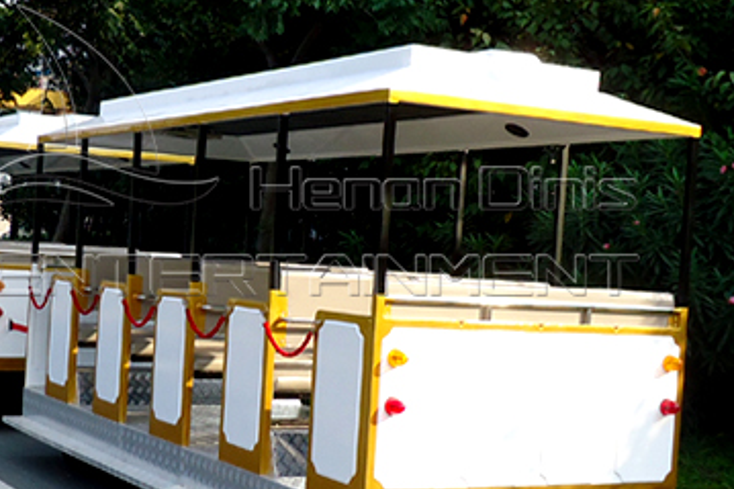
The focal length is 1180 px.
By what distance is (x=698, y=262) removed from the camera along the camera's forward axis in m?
8.65

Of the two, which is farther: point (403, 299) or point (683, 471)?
point (683, 471)

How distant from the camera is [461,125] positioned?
279 inches

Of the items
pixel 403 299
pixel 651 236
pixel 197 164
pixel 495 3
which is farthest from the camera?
pixel 495 3

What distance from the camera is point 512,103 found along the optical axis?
18.3ft

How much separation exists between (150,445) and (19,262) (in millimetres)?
3493

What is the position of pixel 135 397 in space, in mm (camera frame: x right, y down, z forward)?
(-1668, 1108, 8501)

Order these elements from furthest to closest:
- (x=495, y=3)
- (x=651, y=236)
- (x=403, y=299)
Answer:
(x=495, y=3)
(x=651, y=236)
(x=403, y=299)

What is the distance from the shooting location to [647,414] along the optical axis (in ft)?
19.6

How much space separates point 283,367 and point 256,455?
4.70ft

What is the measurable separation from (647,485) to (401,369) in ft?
5.08

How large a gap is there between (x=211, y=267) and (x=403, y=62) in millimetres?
3018

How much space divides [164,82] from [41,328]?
25.2 ft

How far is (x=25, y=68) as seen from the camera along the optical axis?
19.6 meters

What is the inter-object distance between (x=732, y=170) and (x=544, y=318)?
3.46 meters

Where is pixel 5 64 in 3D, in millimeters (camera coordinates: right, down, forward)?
(-6016, -2989, 19277)

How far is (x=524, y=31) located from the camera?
11362 millimetres

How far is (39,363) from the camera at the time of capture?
28.7ft

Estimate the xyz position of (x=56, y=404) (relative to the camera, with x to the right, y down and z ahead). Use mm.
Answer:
(-2194, 1127, 8283)

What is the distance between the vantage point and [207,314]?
7.88 meters

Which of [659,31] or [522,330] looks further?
[659,31]

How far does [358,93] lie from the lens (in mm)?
5291

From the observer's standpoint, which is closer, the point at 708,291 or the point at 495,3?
the point at 708,291
